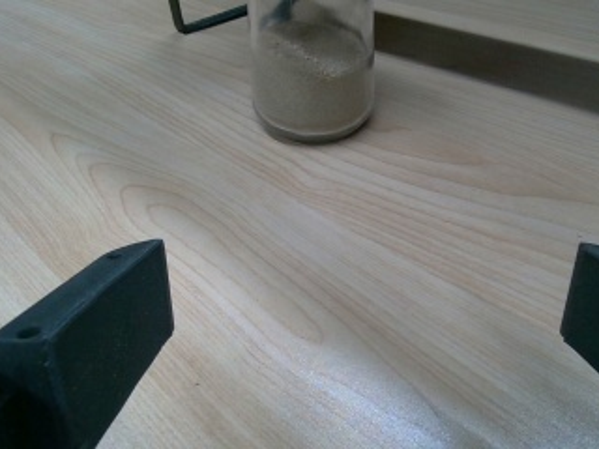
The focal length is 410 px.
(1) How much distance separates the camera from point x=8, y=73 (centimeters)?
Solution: Approximately 26.4 cm
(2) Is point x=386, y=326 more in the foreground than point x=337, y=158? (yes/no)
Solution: Yes
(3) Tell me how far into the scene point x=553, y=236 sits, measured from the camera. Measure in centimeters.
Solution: Approximately 14.1 cm
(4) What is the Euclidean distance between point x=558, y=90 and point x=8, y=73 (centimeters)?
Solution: Approximately 32.8 cm
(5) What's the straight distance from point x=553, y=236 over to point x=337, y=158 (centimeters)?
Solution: Approximately 9.2 cm
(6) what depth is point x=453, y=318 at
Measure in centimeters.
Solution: Approximately 12.1 cm
